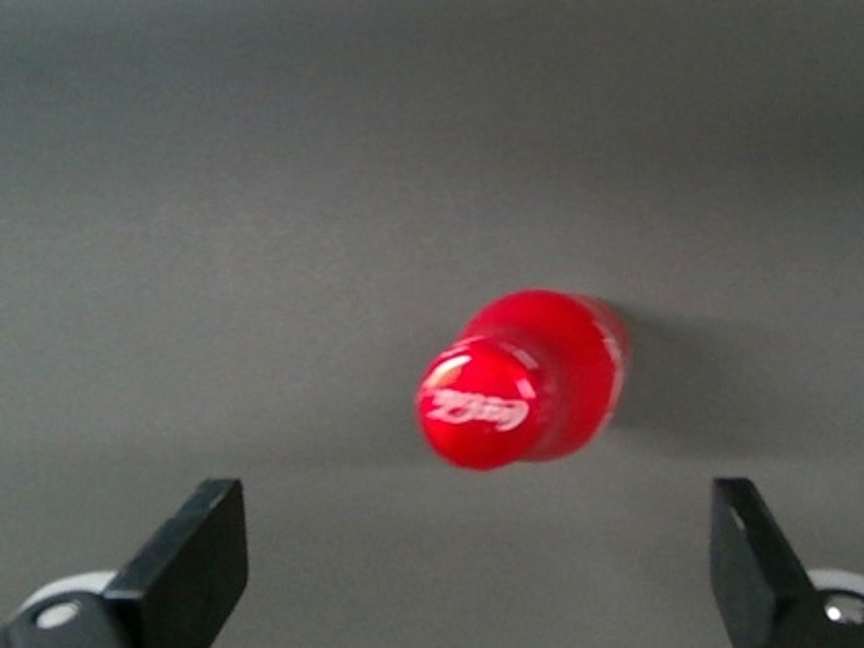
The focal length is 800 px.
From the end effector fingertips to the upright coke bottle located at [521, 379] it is one inch.
